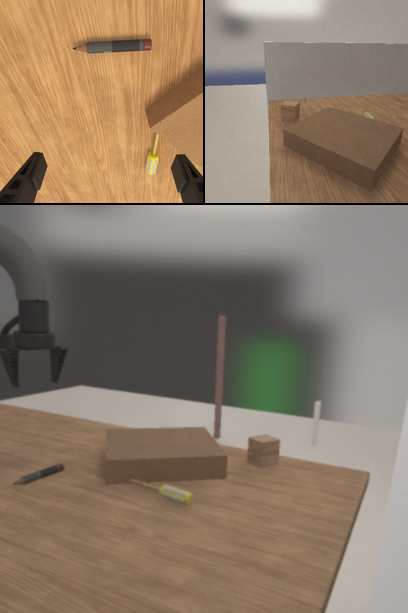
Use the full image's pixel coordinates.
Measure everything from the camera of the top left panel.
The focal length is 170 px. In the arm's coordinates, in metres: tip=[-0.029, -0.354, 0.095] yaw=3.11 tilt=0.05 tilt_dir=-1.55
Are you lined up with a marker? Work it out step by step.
Marker: at (116, 46)
Spot straight below the gripper: (110, 52)
Offset right in the picture ≈ 0.009 m
Offset up in the picture ≈ 0.011 m
Picture right, in the arm's axes = (cos(yaw), sin(yaw)) = (cos(3.11), sin(3.11)) = (-1.000, 0.032)
Picture up, in the arm's axes = (-sin(yaw), cos(yaw)) = (-0.032, -1.000)
Move = offset right * picture right + offset up * picture up = 0.009 * (-1.000, 0.032) + 0.011 * (-0.032, -1.000) = (-0.009, -0.011) m
Target = tip + move = (-0.029, -0.354) + (-0.009, -0.011) = (-0.038, -0.365) m
Length of the move = sqrt((-0.009)^2 + (-0.011)^2) = 0.014 m
Lined up (within 0.02 m)? 0.014 < 0.02, so yes
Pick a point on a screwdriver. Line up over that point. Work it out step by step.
Screwdriver: at (153, 157)
Spot straight below the gripper: (110, 52)
Offset right in the picture ≈ 0.101 m
Offset up in the picture ≈ -0.247 m
Picture right, in the arm's axes = (cos(yaw), sin(yaw)) = (cos(3.11), sin(3.11)) = (-1.000, 0.032)
Picture up, in the arm's axes = (-sin(yaw), cos(yaw)) = (-0.032, -1.000)
Move = offset right * picture right + offset up * picture up = 0.101 * (-1.000, 0.032) + (-0.247) * (-0.032, -1.000) = (-0.093, 0.250) m
Target = tip + move = (-0.029, -0.354) + (-0.093, 0.250) = (-0.122, -0.104) m
Length of the move = sqrt((-0.093)^2 + 0.250^2) = 0.267 m
Lined up to begin with (within 0.02 m)? 0.267 >= 0.02, so no
